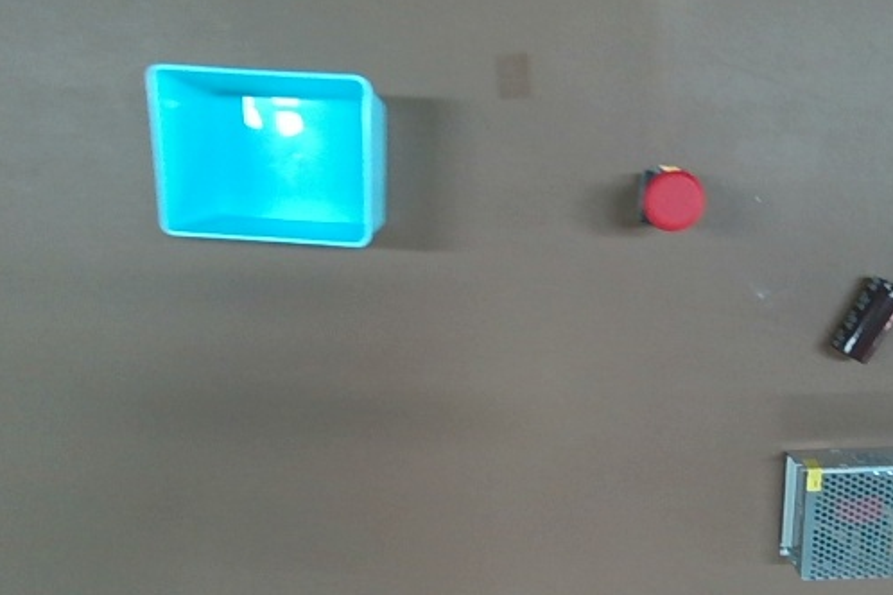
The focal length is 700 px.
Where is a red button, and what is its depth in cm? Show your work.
Position in the image: (671, 199)
Opposite edges: (639, 199), (705, 199)
Size in pixels = 705 - 639 = 66 px
True size ≈ 4.2 cm
Depth = focal length × true size / size in pixels = 700 × 4.2 / 66 = 44.5 cm
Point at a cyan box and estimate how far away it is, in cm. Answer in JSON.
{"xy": [260, 158], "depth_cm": 51.8}
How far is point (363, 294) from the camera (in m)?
0.547
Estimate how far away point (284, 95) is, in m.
0.499
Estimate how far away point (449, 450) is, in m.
0.583
